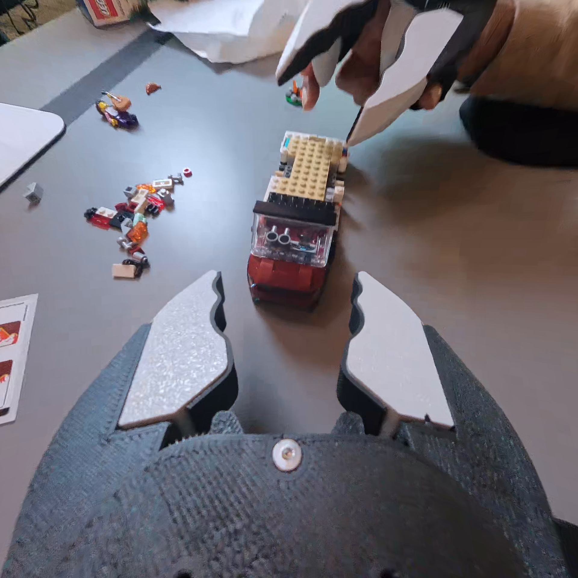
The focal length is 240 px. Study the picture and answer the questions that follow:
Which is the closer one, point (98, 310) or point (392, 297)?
point (392, 297)

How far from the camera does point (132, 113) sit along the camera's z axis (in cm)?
27.4

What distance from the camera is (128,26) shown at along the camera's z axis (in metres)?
0.374

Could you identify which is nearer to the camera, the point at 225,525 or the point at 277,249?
the point at 225,525

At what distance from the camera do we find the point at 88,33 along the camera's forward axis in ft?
1.174

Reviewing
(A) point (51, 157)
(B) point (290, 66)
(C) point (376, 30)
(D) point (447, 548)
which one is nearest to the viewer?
(D) point (447, 548)

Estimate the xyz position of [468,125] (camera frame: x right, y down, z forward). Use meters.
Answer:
(0.208, -0.190, 0.281)

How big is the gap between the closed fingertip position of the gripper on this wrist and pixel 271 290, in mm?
17

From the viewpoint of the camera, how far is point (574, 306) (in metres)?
0.186

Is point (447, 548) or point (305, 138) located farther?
point (305, 138)

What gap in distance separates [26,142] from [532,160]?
20.30 inches

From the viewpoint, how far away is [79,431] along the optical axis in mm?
57

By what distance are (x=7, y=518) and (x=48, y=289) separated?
0.132 meters

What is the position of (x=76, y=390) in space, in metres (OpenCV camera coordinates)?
(-0.130, 0.062, 0.148)

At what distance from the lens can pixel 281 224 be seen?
5.72 inches

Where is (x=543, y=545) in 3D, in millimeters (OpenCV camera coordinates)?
(44, 45, 42)

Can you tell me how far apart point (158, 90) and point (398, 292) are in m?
0.366

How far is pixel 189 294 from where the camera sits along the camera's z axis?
104 millimetres

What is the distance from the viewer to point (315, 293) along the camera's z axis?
0.156 m

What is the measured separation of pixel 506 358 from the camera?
0.167m

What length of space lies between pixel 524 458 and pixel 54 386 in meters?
0.218

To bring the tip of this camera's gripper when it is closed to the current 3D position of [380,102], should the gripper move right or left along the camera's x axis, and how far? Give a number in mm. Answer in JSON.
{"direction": "right", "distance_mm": 59}

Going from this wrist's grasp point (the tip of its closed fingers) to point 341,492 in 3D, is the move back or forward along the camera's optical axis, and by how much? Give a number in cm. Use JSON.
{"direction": "back", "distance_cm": 9.9}

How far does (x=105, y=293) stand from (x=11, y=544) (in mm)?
134

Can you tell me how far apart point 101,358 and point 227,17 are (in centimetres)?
41.9

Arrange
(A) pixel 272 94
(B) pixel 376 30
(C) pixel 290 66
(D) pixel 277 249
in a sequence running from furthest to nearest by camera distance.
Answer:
(A) pixel 272 94 > (B) pixel 376 30 > (C) pixel 290 66 > (D) pixel 277 249

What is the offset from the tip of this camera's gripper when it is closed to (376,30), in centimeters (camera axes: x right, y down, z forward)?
(6.9, -19.4, 4.6)
